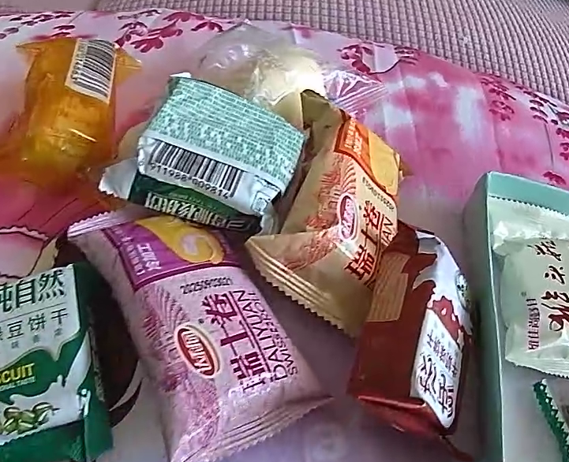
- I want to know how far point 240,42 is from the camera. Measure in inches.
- The distance between the lens and point 240,42 is 9.1 inches.
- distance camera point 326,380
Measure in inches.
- Along the camera's viewing axis, point 326,380 is 6.9 inches out.
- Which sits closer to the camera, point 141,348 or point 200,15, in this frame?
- Comparing point 141,348 with point 200,15, the nearer to the camera is point 141,348.
